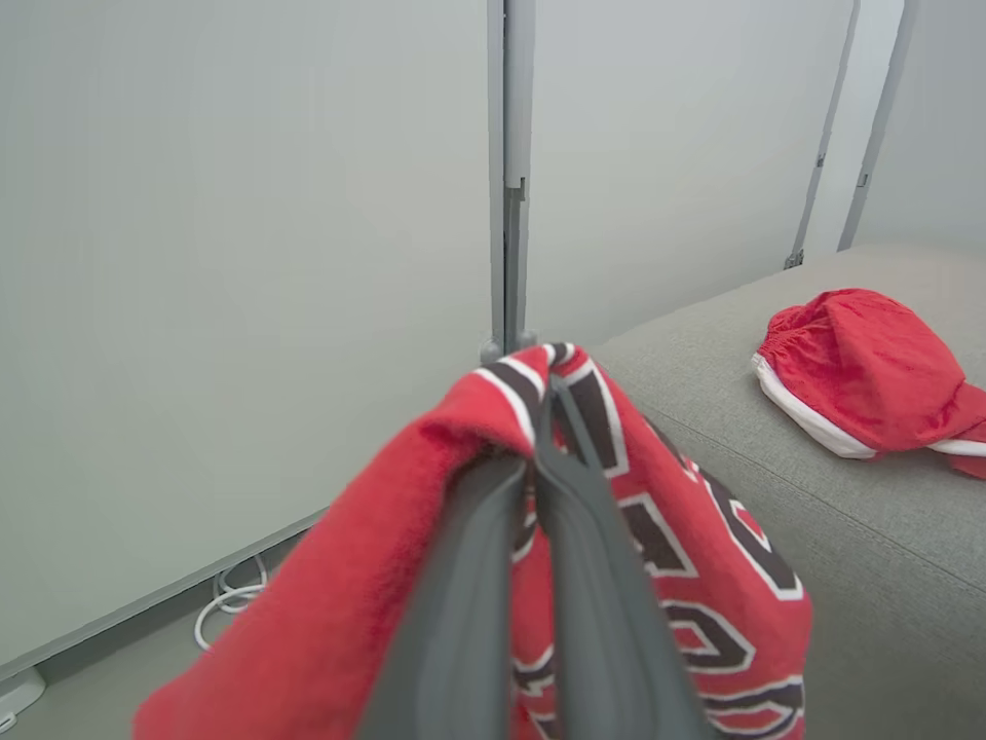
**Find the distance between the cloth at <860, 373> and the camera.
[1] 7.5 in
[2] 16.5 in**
2

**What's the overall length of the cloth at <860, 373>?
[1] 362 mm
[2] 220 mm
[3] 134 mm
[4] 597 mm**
2

